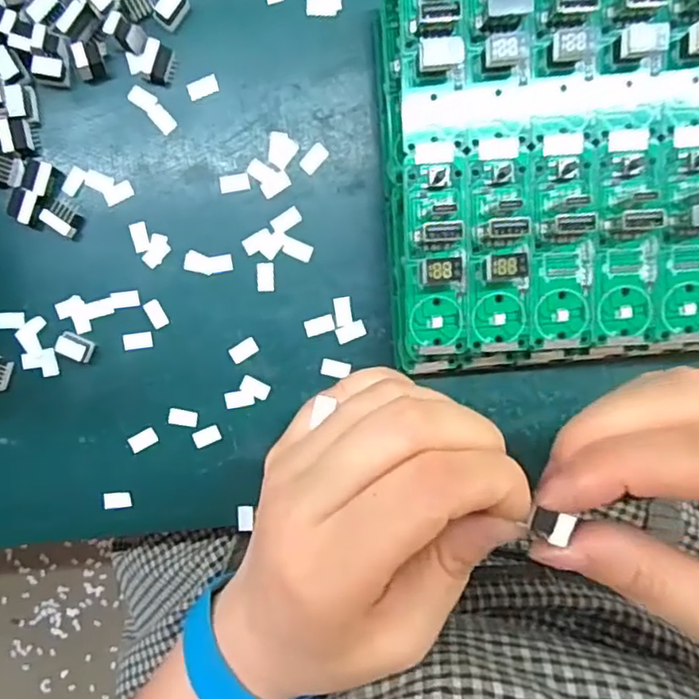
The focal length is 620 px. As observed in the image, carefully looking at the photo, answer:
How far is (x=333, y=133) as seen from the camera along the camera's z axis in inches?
9.97

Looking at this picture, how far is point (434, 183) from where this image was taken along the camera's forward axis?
0.751 ft

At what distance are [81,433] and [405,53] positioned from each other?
18.9cm

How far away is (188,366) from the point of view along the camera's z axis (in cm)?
25.0

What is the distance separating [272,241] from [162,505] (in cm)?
12.0

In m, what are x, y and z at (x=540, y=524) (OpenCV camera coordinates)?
(0.048, 0.047, 0.171)

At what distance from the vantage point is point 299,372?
0.26 m

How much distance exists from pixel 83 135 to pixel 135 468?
0.14 meters

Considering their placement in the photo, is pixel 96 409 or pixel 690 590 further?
pixel 96 409

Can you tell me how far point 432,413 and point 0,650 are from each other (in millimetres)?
1084

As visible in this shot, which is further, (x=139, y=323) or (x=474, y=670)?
(x=139, y=323)

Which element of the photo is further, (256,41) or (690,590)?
(256,41)

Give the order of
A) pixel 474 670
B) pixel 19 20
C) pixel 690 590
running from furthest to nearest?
pixel 19 20, pixel 474 670, pixel 690 590

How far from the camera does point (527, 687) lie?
0.19m

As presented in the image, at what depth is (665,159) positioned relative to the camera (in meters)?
0.24

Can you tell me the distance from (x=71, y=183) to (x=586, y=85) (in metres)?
0.19

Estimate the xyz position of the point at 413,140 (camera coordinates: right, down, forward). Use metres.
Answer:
(0.019, -0.071, 0.227)

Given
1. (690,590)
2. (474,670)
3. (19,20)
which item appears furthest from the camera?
(19,20)

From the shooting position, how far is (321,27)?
9.85 inches

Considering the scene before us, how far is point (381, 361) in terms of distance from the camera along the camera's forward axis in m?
0.26

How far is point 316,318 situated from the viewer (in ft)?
0.84

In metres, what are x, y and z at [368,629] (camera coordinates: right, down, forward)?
(0.004, 0.082, 0.178)

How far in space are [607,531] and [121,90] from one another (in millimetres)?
228
